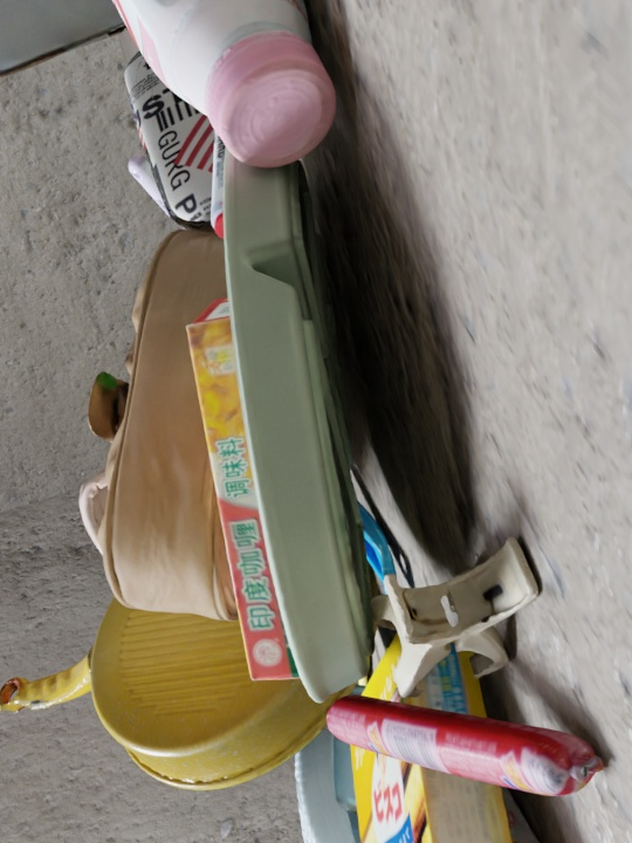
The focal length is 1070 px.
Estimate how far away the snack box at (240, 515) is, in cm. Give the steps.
Opposite edges: (207, 310), (274, 679)
Actual span ~ 16.5 cm
Span in the image = sqrt((274 - 207)**2 + (679 - 310)**2) = 375 px
Distance from the camera = focal length * actual span / span in the image = 1070 * 16.5 / 375 = 47.1 cm
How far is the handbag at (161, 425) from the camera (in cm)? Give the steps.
Opposite edges: (176, 230), (186, 615)
Actual span ~ 20.8 cm
Span in the image = sqrt((186 - 176)**2 + (615 - 230)**2) = 385 px
Distance from the camera = focal length * actual span / span in the image = 1070 * 20.8 / 385 = 57.8 cm
